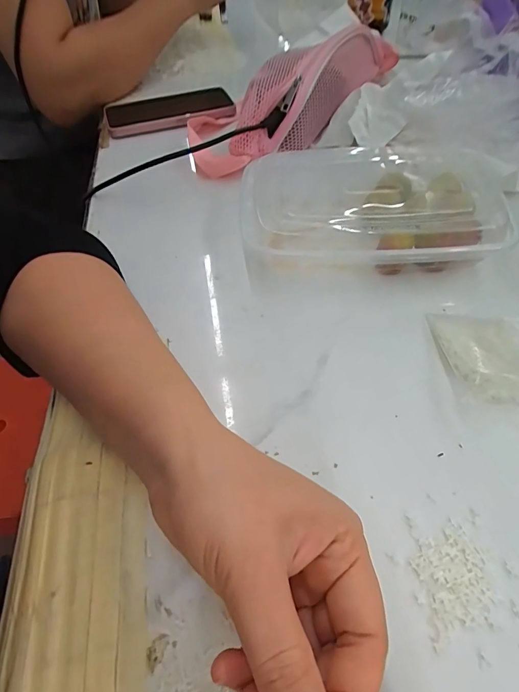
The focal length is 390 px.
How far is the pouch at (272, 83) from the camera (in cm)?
45.0
